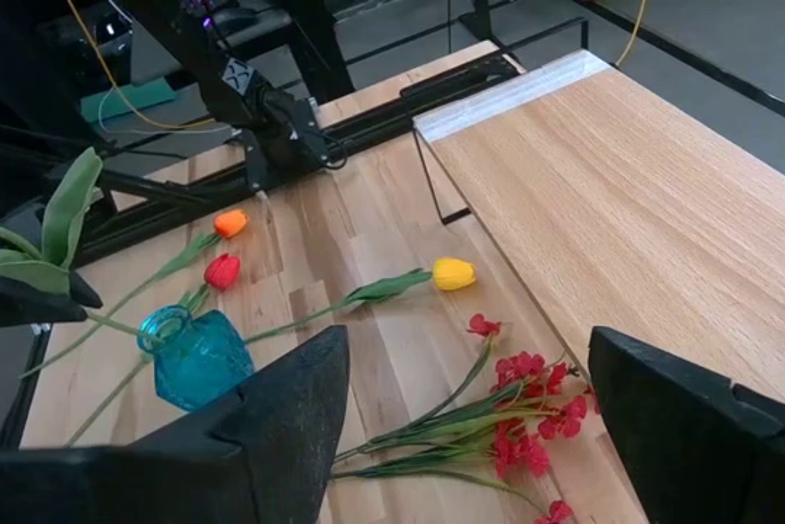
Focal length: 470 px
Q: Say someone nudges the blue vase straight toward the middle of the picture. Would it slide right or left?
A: Right
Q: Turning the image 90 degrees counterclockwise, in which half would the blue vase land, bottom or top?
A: Bottom
